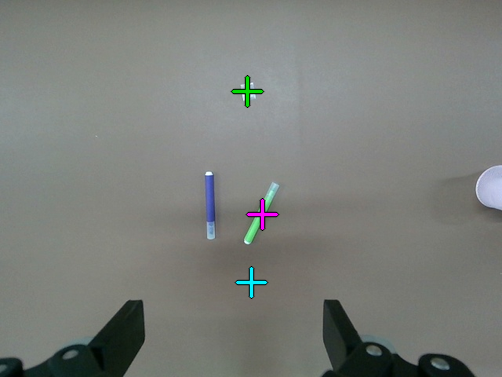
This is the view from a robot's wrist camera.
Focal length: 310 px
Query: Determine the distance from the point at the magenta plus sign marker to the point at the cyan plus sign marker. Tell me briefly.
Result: The distance is about 14.8 cm.
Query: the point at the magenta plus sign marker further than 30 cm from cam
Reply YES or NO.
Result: YES
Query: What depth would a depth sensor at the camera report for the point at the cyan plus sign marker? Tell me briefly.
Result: It's roughly 61.9 cm from the lens.
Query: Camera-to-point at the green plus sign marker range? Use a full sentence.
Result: The camera is 55.7 cm from the point at the green plus sign marker.
